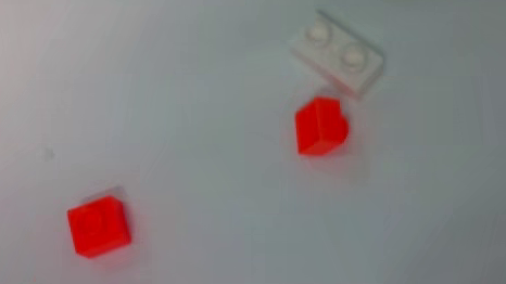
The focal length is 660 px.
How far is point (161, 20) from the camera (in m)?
0.247
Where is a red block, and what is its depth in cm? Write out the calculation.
Location: (100, 231)
Edges: (91, 202), (106, 250)
Apparent size = √((106 − 91)² + (250 − 202)²) = 50 px
True size ≈ 1.7 cm
Distance from the camera = focal length × true size / apparent size = 660 × 1.7 / 50 = 22.4 cm
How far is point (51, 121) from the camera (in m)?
0.238
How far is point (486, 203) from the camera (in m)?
0.216
